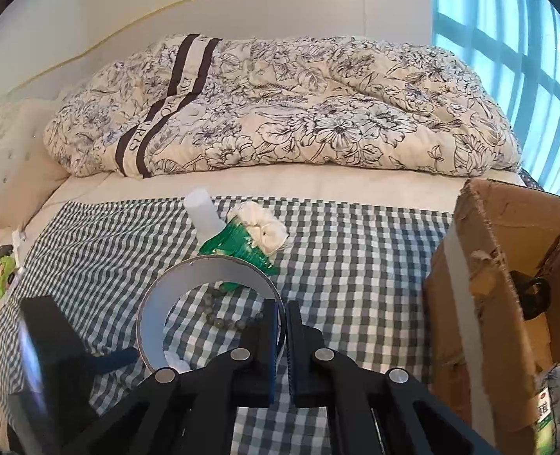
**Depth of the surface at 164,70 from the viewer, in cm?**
63.7 cm.

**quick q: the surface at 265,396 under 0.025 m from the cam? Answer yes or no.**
No.

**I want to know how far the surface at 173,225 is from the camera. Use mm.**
372 mm.

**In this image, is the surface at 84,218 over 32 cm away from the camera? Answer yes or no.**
Yes.

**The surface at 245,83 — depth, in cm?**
65.6 cm.

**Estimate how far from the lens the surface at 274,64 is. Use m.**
0.632 m.

